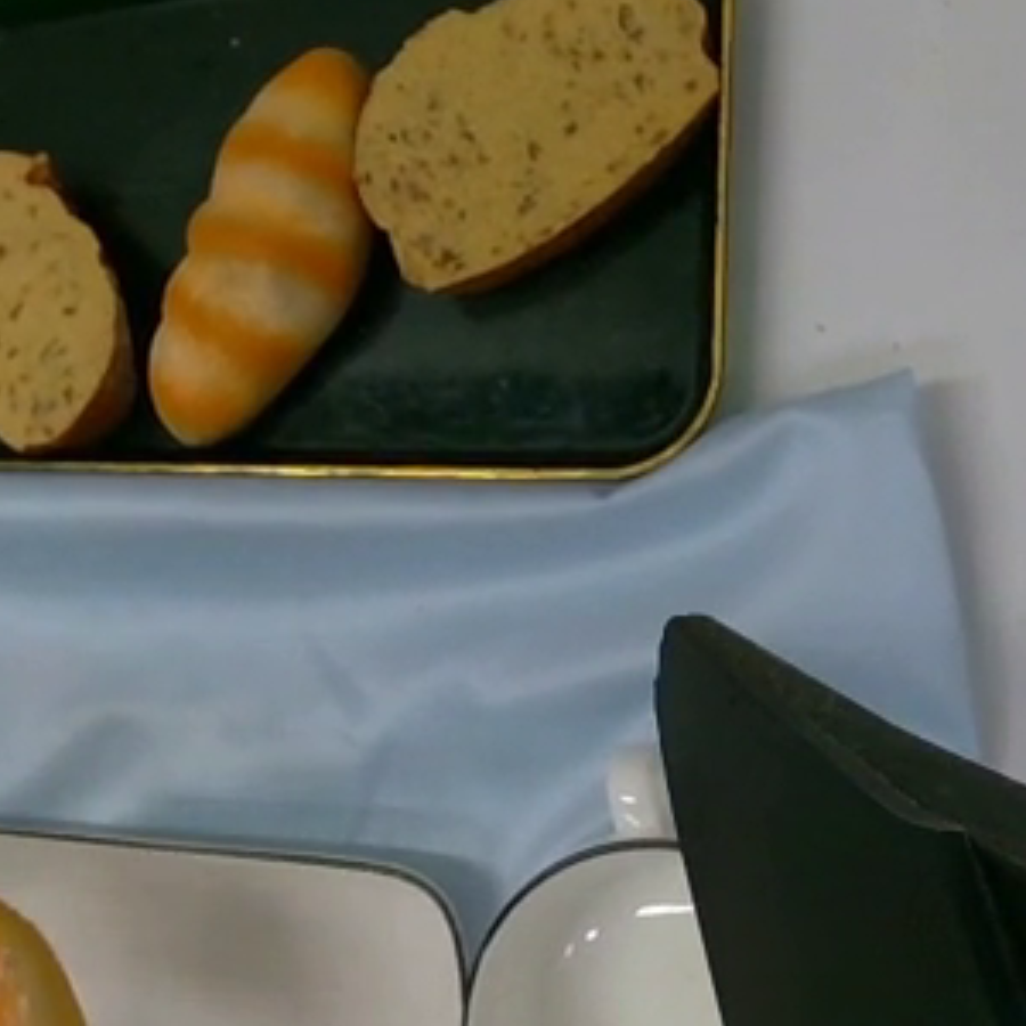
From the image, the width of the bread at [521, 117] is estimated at 10.8 cm.
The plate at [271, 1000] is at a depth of 40.8 cm.
